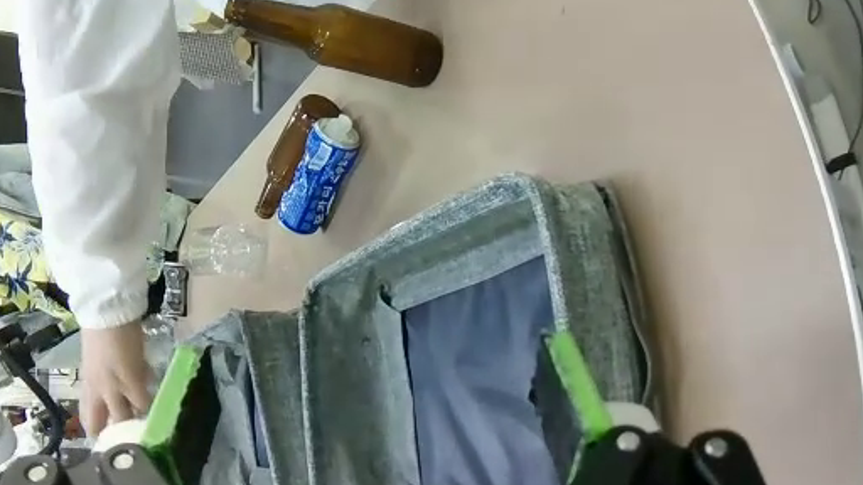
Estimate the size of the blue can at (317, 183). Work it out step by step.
Real span ≈ 14.1 cm
Edge pixels: (297, 233), (345, 116)
Span in pixels = √((345 - 297)² + (233 - 116)²) = 126 px
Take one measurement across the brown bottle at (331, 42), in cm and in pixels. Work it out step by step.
Real span ≈ 5.1 cm
Edge pixels: (326, 64), (341, 5)
Span in pixels = √((341 - 326)² + (64 - 5)²) = 61 px
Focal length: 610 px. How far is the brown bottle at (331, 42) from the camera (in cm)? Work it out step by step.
Distance = focal length × real span / span in pixels = 610 × 5.1 / 61 = 51.0 cm
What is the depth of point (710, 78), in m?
0.303
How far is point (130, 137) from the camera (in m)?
0.466
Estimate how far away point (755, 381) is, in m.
0.253
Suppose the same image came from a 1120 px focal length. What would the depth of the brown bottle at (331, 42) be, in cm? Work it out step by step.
Distance = focal length × real span / span in pixels = 1120 × 5.1 / 61 = 93.6 cm
